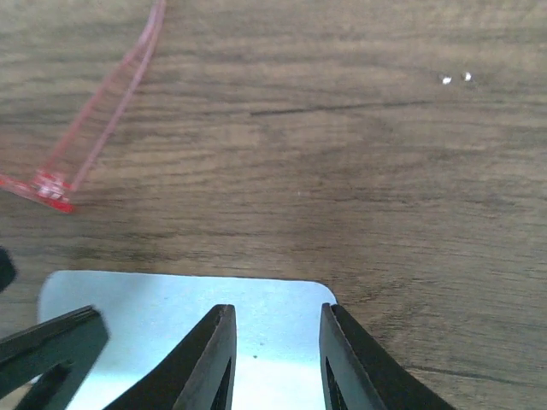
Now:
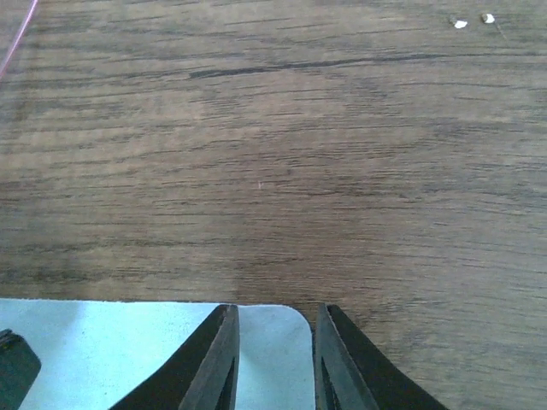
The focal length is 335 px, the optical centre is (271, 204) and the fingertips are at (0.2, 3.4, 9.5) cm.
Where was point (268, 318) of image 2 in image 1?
[303, 291]
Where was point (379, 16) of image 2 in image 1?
[387, 74]
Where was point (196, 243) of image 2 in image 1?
[251, 234]
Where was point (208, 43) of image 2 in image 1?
[263, 92]
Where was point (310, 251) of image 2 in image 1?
[335, 241]
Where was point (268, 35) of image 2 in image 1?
[307, 87]
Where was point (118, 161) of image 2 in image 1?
[196, 173]
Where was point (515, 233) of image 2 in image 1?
[489, 231]
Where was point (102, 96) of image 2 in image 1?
[186, 128]
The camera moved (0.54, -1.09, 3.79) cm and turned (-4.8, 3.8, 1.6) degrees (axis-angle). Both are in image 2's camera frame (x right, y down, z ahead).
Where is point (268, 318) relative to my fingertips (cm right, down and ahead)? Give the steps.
Match in image 1: (303, 291)
Lens distortion: small
Corrected for the turn = (303, 291) rotated by (4.8, -3.8, -1.6) degrees = (282, 261)
Shift in y = 261 - 318 = -57 px
Pixels from centre = 261 - 204 = 57 px
Depth = (focal length * move down - pixels from centre * move ahead) / shift = (335 * (-1.09) - 57 * 3.79) / (-57) = (-365.15 - 216.03) / (-57) = -581.18 / (-57) = 10.2 cm
Right of the camera = (x - centre x) * depth / focal length = (268 - 271) * 10.2 / 335 = -0.1 cm
Down from the camera = (y - centre y) * depth / focal length = (318 - 204) * 10.2 / 335 = 3.5 cm
From the fingertips = (right, down, depth) - fingertips = (-0.1, 3.5, 10.2) - (0.2, 3.4, 9.5) = (-0.3, 0.1, 0.7) cm
Between the fingers? maybe
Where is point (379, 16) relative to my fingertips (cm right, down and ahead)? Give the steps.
Match in image 1: (387, 74)
Lens distortion: small
Corrected for the turn = (387, 74) rotated by (4.8, -3.8, -1.6) degrees = (362, 41)
Shift in y = 41 - 16 = 25 px
Pixels from centre = 41 - 204 = -163 px
Depth = (focal length * move down - pixels from centre * move ahead) / shift = (335 * (-1.09) - (-163) * 3.79) / 25 = (-365.15 - (-617.77)) / 25 = 252.62 / 25 = 10.1 cm
Right of the camera = (x - centre x) * depth / focal length = (379 - 271) * 10.1 / 335 = 3.3 cm
Down from the camera = (y - centre y) * depth / focal length = (16 - 204) * 10.1 / 335 = -5.7 cm
From the fingertips = (right, down, depth) - fingertips = (3.3, -5.7, 10.1) - (0.2, 3.4, 9.5) = (3.1, -9.1, 0.6) cm
Between the fingers? no
